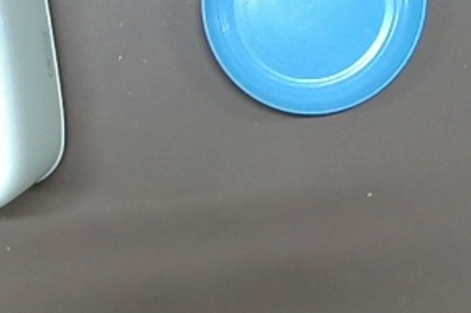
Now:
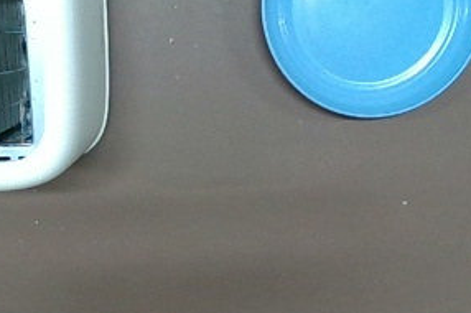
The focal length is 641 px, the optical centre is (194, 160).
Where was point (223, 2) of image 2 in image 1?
[167, 15]
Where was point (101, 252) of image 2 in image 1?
[75, 272]
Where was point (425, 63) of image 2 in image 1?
[373, 54]
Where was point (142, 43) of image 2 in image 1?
[92, 63]
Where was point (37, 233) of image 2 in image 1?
[10, 259]
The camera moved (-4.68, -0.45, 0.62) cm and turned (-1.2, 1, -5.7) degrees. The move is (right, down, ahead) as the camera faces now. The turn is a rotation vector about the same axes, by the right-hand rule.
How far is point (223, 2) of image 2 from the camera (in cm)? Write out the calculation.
In image 1: (167, 15)
Lens distortion: small
With the camera's turn undone = (167, 15) rotated by (1.2, -1, 5.7) degrees = (171, -2)
Disparity in x = 171 - 223 = -52 px
Pixels from centre = 171 - 194 = -23 px
Depth = (focal length · move right - pixels from centre · move ahead) / disparity = (641 · (-4.68) - (-23) · 0.62) / (-52) = (-2999.88 - (-14.26)) / (-52) = -2985.62 / (-52) = 57.4 cm
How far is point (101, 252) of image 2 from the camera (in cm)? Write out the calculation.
In image 1: (75, 272)
Lens distortion: small
With the camera's turn undone = (75, 272) rotated by (1.2, -1, 5.7) degrees = (54, 246)
Disparity in x = 54 - 101 = -47 px
Pixels from centre = 54 - 194 = -140 px
Depth = (focal length · move right - pixels from centre · move ahead) / disparity = (641 · (-4.68) - (-140) · 0.62) / (-47) = (-2999.88 - (-86.8)) / (-47) = -2913.08 / (-47) = 62.0 cm
